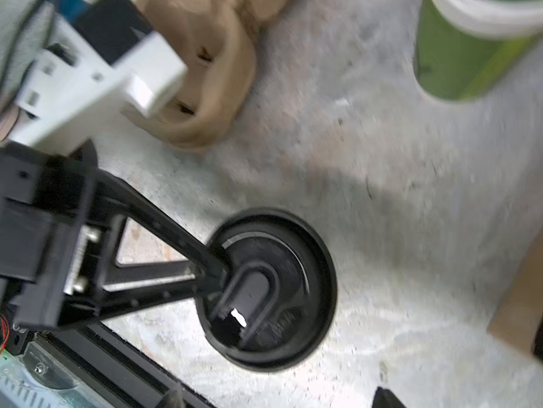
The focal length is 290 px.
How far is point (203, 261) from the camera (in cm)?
16.0
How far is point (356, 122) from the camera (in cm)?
25.8
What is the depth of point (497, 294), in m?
0.224
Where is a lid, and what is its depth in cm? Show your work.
Location: (299, 334)
Edge pixels: (226, 281), (336, 304)
Span in the image = sqrt((336 - 226)**2 + (304 - 281)**2) = 112 px
Real span ~ 6.2 cm
Depth = focal length * real span / span in the image = 290 * 6.2 / 112 = 16.1 cm
